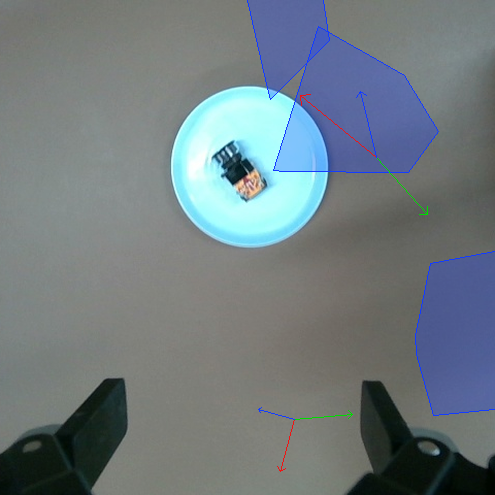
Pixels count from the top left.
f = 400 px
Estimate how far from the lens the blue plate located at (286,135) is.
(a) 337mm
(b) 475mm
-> (b) 475mm
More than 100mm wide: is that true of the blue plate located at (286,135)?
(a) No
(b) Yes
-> (b) Yes
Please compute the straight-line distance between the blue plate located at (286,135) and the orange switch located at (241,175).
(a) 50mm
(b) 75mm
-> (b) 75mm
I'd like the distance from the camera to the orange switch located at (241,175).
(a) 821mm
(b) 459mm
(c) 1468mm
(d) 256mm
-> (b) 459mm
